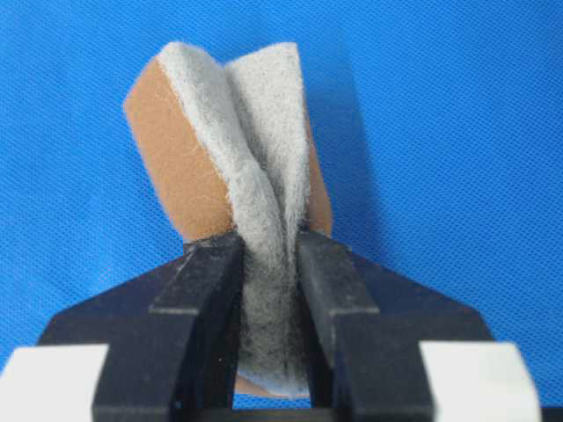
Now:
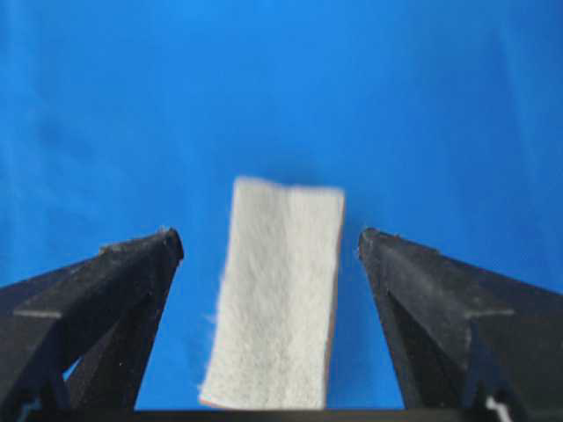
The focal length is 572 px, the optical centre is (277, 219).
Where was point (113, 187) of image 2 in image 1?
out of view
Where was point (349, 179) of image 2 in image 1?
[315, 48]
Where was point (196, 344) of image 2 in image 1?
hidden
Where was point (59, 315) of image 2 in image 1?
on the gripper
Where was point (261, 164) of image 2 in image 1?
[181, 30]
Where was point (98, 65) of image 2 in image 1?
out of view
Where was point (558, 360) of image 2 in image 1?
on the gripper
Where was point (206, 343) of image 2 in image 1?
hidden
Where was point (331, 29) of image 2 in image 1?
out of view
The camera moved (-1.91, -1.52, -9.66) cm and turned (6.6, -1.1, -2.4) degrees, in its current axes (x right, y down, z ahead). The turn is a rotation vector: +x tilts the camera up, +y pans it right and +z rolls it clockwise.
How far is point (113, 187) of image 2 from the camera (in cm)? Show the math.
Match in image 1: out of view, so can't triangulate
Estimated depth ≈ 30.2 cm
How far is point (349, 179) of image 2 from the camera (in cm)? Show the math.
Match in image 1: (315, 48)
Lens distortion: small
Corrected for the turn = (315, 48) rotated by (-6.6, 1.1, 2.4) degrees = (330, 119)
Disparity in y = 119 − 179 = -60 px
Pixels from centre = 119 − 219 = -100 px
Depth = (focal length × move down − pixels from centre × move ahead) / disparity = (572 × (-1.52) − (-100) × (-9.66)) / (-60) = (-869.44 − 966) / (-60) = -1835.44 / (-60) = 30.6 cm
